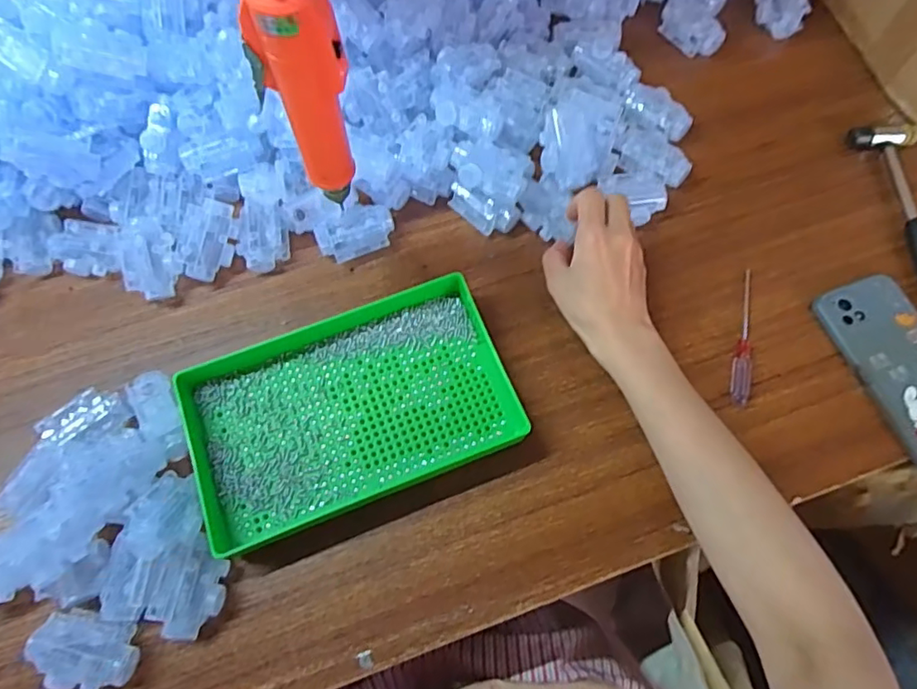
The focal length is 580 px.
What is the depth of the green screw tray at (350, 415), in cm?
46.1
